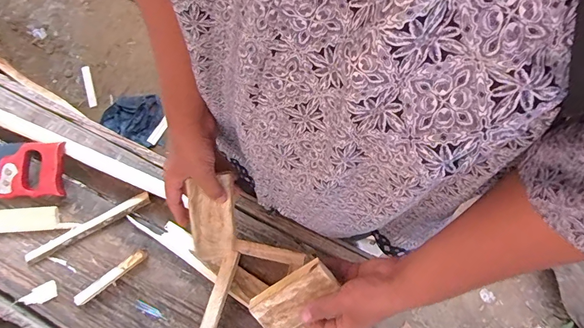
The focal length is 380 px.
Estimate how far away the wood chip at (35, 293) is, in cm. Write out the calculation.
Endpoints: (17, 301), (56, 282)
Actual size ~ 6.9 cm
Size in pixels = sqrt((56 - 17)**2 + (301 - 282)**2) = 43 px
Depth = focal length * actual size / size in pixels = 380 * 6.9 / 43 = 61.0 cm
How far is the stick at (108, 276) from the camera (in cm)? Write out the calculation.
Endpoints: (75, 304), (146, 251)
Actual size ~ 14.1 cm
Size in pixels = sqrt((146 - 75)**2 + (304 - 251)**2) = 89 px
Depth = focal length * actual size / size in pixels = 380 * 14.1 / 89 = 60.2 cm
